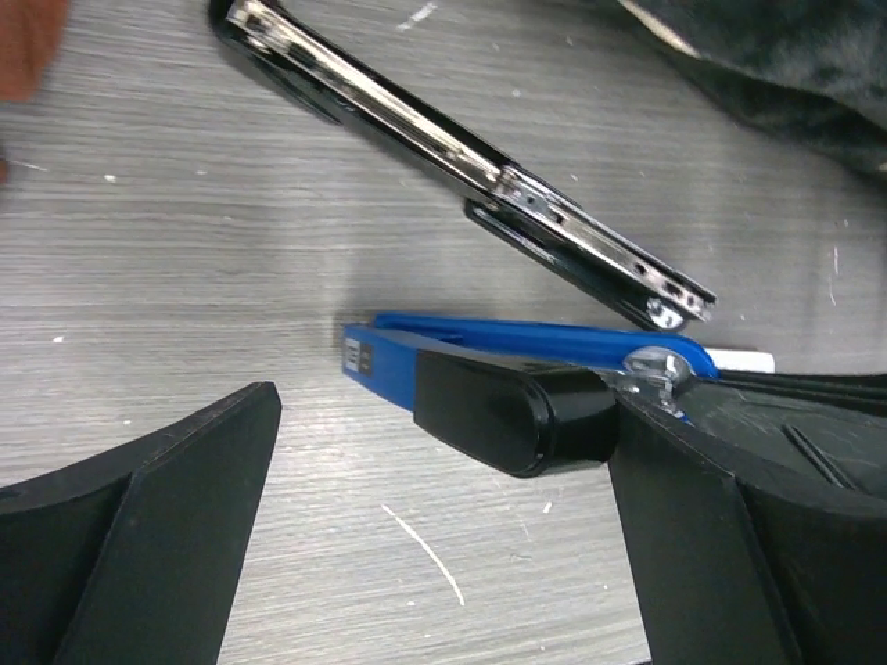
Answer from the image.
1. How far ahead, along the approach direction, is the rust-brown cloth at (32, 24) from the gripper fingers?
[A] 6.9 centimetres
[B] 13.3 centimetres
[B] 13.3 centimetres
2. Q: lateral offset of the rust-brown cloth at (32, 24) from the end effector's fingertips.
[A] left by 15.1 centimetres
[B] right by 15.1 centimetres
[A] left by 15.1 centimetres
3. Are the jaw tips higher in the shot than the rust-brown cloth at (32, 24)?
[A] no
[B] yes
[A] no
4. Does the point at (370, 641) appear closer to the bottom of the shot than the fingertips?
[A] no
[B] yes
[B] yes
